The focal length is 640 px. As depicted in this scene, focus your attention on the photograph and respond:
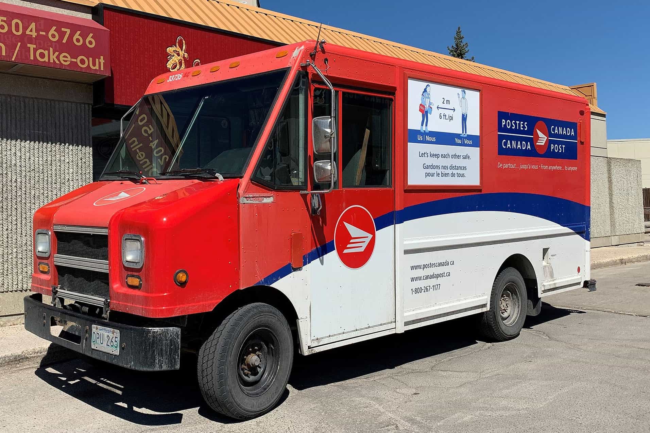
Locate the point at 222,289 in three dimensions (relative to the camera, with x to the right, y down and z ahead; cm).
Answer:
(-77, 54, 481)

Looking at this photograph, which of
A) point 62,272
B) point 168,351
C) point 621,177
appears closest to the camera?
point 168,351

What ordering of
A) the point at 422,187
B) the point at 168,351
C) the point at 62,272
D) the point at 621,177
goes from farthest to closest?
the point at 621,177 > the point at 422,187 > the point at 62,272 > the point at 168,351

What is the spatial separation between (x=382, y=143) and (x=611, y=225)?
15772mm

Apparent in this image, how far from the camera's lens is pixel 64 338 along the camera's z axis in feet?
16.8

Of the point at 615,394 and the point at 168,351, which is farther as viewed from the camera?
the point at 615,394

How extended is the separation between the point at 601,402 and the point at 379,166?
9.17ft

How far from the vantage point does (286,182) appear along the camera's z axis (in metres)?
5.27

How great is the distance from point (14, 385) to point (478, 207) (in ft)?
16.5

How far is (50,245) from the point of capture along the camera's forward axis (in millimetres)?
5516

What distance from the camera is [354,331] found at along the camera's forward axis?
19.0ft

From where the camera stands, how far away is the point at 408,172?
6316 millimetres

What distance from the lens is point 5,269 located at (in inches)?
318

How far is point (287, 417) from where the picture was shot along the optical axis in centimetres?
510

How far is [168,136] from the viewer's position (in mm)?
5867

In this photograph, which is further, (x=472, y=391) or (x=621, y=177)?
(x=621, y=177)

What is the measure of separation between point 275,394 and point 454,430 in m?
1.44

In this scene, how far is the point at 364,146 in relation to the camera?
19.5 feet

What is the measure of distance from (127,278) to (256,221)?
3.49 ft

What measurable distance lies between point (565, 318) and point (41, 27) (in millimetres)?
7950

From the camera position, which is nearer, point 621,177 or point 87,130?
point 87,130

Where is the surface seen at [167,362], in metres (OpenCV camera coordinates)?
(-1.11, 1.03, 4.53)

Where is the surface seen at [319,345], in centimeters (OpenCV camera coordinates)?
(-5, 110, 551)
